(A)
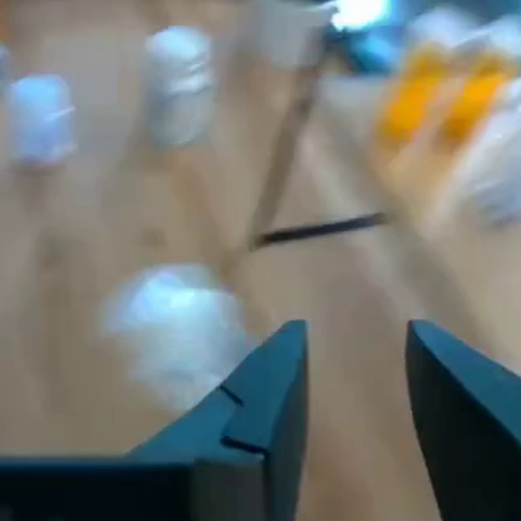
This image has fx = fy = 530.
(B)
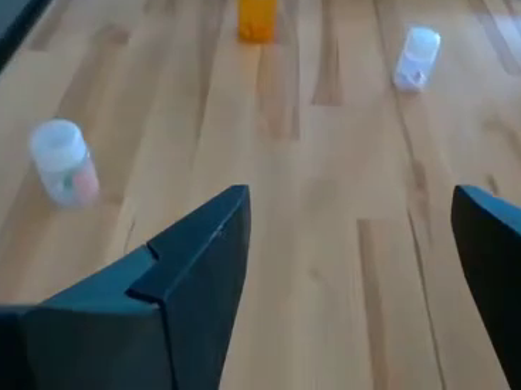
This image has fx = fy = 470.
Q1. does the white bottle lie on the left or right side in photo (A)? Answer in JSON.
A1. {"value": "left"}

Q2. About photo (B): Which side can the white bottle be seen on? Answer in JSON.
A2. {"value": "left"}

